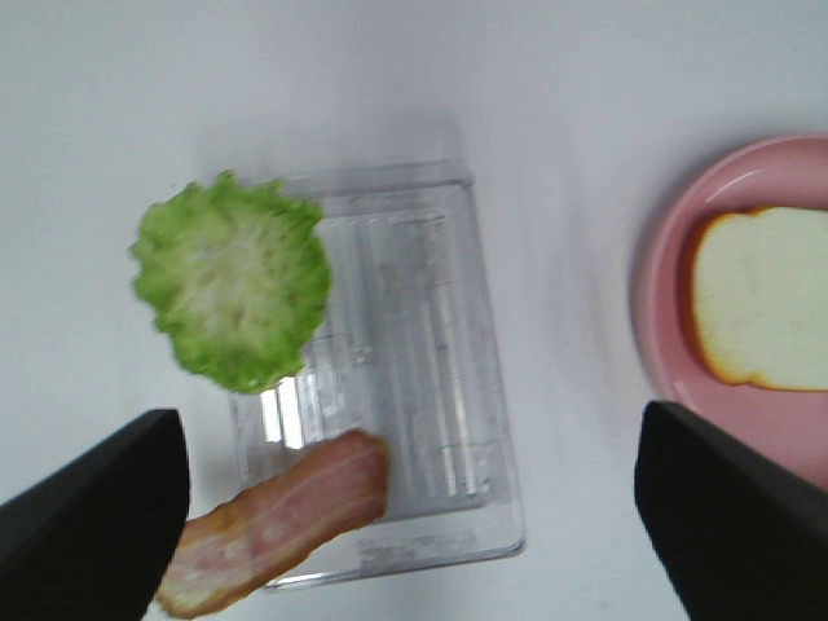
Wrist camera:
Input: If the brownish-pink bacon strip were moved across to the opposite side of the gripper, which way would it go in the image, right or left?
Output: Right.
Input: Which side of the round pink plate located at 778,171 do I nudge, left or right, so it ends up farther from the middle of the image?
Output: Left.
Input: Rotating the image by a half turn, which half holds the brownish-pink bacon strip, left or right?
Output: Right.
